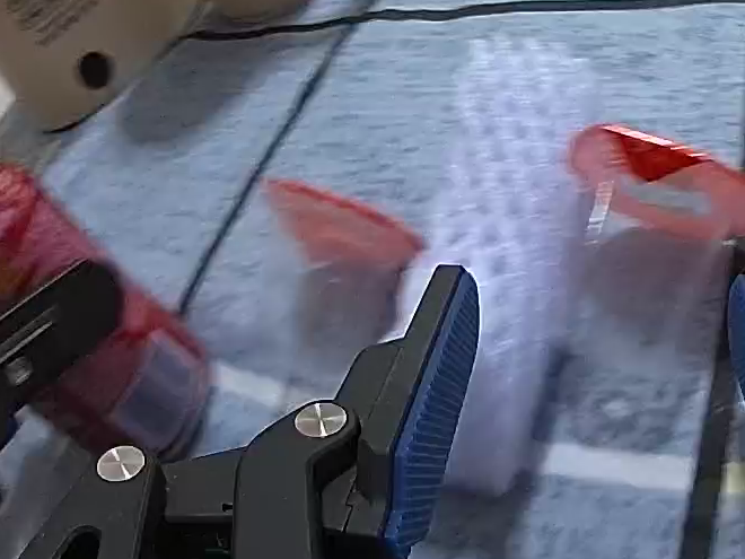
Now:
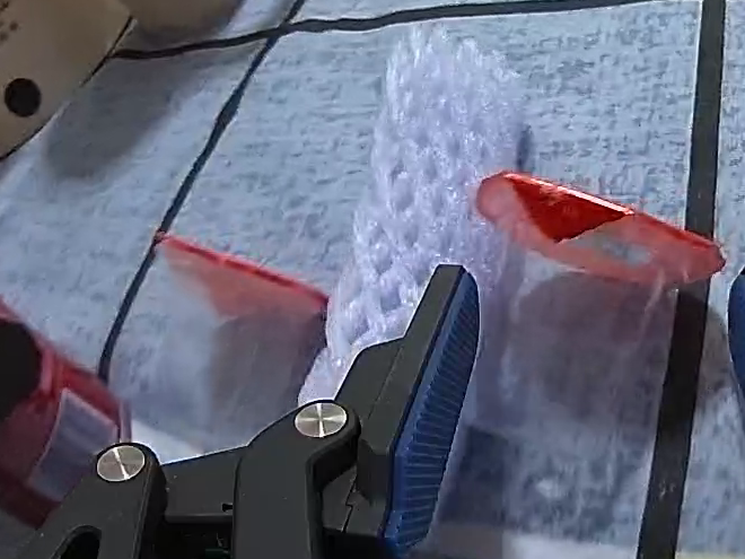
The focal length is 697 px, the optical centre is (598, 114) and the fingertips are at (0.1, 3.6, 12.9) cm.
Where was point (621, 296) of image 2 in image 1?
[680, 249]
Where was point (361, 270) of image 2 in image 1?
[437, 238]
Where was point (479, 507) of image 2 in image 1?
[554, 425]
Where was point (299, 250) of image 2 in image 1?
[386, 207]
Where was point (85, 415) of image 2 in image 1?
[170, 354]
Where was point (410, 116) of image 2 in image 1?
[486, 99]
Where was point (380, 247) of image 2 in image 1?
[454, 220]
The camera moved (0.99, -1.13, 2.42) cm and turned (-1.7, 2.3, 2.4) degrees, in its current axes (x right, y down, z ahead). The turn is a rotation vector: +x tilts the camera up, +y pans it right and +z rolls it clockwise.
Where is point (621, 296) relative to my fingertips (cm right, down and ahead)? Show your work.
Same point in image 1: (680, 249)
Lens distortion: small
With the camera's turn undone = (680, 249) rotated by (1.7, -2.3, -2.4) degrees = (656, 224)
Disparity in y = 224 - 296 = -72 px
Pixels from centre = 224 - 114 = 110 px
Depth = (focal length × move down - pixels from centre × move ahead) / disparity = (697 × (-1.13) - 110 × 2.42) / (-72) = (-787.61 - 266.2) / (-72) = -1053.81 / (-72) = 14.6 cm
Right of the camera = (x - centre x) × depth / focal length = (621 - 598) × 14.6 / 697 = 0.5 cm
Down from the camera = (y - centre y) × depth / focal length = (296 - 114) × 14.6 / 697 = 3.8 cm
Offset = (right, down, depth) - fingertips = (0.5, 3.8, 14.6) - (0.1, 3.6, 12.9) = (0.4, 0.2, 1.7) cm
Between the fingers? no
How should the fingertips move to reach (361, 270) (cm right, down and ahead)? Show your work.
Same point in image 1: (437, 238)
Lens distortion: too large to triangulate
Depth ≈ 12.5 cm
Right of the camera ≈ -4.5 cm
Down from the camera ≈ 3.0 cm
Offset = (right, down, depth) - fingertips = (-4.5, 3.0, 12.5) - (0.1, 3.6, 12.9) = (-4.6, -0.6, -0.4) cm
Between the fingers? maybe
